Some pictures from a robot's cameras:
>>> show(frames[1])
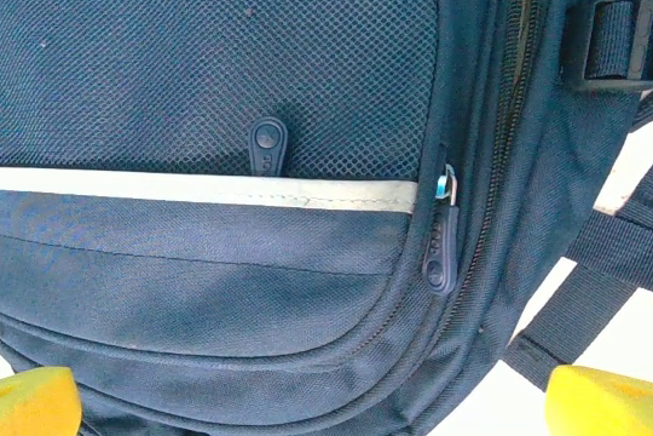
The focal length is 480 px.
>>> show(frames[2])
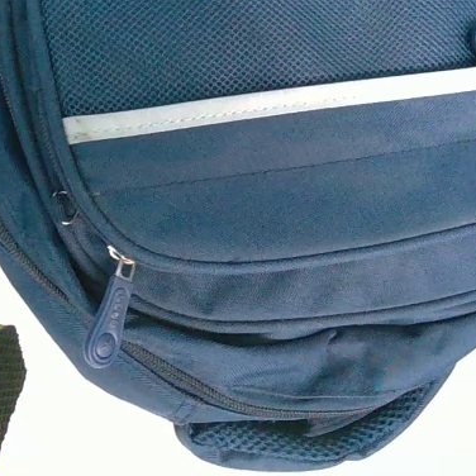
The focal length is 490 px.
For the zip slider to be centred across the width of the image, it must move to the right.
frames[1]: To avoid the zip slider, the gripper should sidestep left.
